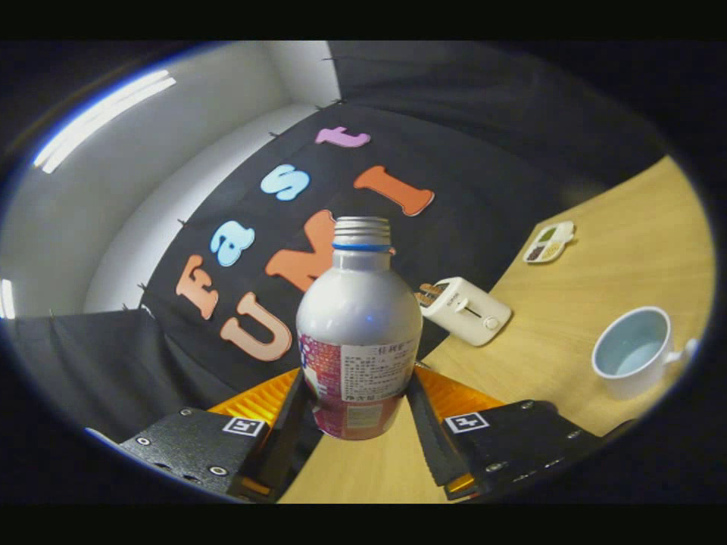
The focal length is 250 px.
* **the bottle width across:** 56 mm
